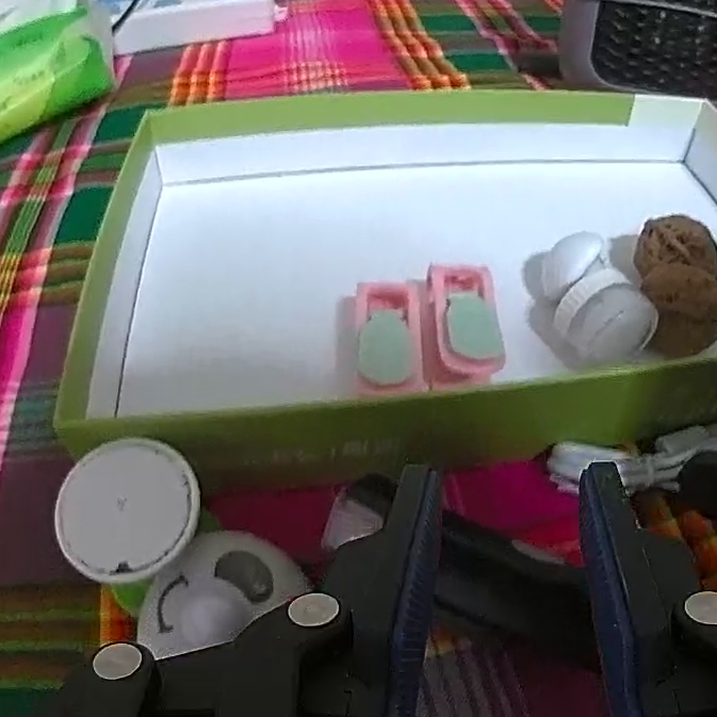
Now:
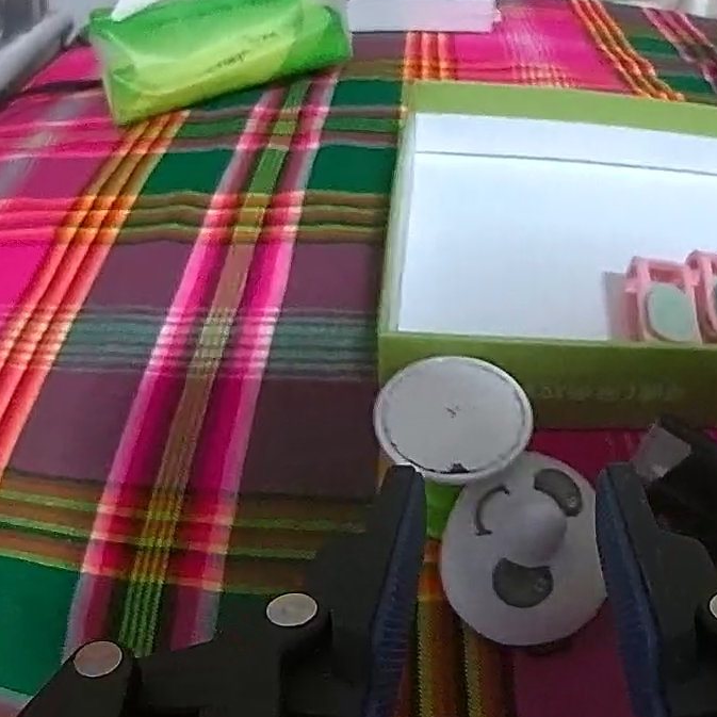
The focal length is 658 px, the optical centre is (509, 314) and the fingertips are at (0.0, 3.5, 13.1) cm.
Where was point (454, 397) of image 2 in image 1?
[123, 488]
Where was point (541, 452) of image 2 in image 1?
[234, 529]
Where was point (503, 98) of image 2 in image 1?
[252, 114]
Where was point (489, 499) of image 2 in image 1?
[169, 592]
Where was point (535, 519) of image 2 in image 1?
[201, 615]
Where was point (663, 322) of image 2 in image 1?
[373, 364]
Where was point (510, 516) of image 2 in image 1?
[183, 611]
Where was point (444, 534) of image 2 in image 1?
[137, 630]
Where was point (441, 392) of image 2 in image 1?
[111, 483]
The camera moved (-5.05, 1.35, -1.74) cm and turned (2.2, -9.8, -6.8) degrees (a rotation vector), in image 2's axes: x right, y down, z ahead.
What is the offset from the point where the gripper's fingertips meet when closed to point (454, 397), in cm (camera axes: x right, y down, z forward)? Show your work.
Match in image 1: (123, 488)
Lens distortion: too large to triangulate
Depth ≈ 14.4 cm
Right of the camera = (x - centre x) · depth / focal length = (454 - 509) · 14.4 / 658 = -1.2 cm
Down from the camera = (y - centre y) · depth / focal length = (397 - 314) · 14.4 / 658 = 1.8 cm
Offset = (right, down, depth) - fingertips = (-1.2, 1.8, 14.4) - (0.0, 3.5, 13.1) = (-1.2, -1.7, 1.3) cm
Between the fingers? no
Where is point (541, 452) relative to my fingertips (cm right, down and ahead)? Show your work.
Match in image 1: (234, 529)
Lens distortion: too large to triangulate
Depth ≈ 17.3 cm
Right of the camera = (x - centre x) · depth / focal length = (541 - 509) · 17.3 / 658 = 0.8 cm
Down from the camera = (y - centre y) · depth / focal length = (452 - 314) · 17.3 / 658 = 3.6 cm
Offset = (right, down, depth) - fingertips = (0.8, 3.6, 17.3) - (0.0, 3.5, 13.1) = (0.8, 0.1, 4.2) cm
Between the fingers? no
